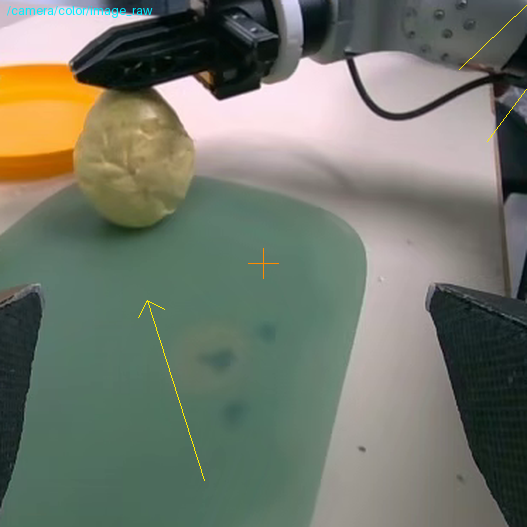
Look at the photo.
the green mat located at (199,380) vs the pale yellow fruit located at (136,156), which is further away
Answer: the pale yellow fruit
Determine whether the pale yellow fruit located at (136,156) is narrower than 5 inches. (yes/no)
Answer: yes
